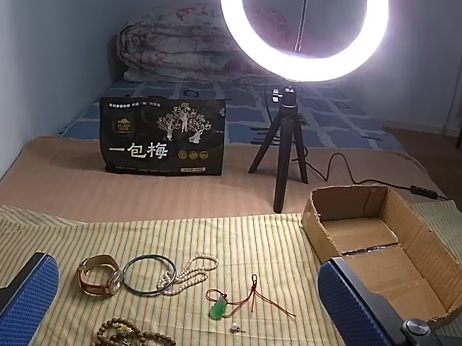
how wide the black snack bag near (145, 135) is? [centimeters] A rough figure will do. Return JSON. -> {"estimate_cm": 15}
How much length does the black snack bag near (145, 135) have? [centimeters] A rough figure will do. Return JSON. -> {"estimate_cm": 23}
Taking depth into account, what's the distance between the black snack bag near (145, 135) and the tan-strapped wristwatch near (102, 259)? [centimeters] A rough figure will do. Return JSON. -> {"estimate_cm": 27}
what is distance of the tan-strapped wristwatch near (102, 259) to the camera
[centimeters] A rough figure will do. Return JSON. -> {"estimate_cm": 40}
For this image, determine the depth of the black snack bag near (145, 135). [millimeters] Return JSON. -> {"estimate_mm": 586}
